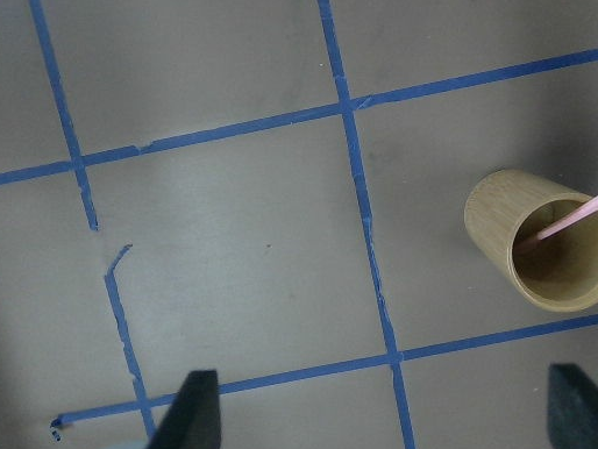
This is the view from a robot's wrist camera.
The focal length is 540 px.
Give the two-axis move, ignoring depth, that centers the gripper on the cylinder at (503, 216). Tell me briefly. 0.104 m right and 0.014 m up, roughly.
Range to the cylinder at (503, 216)? Tell me briefly. 0.385 m.
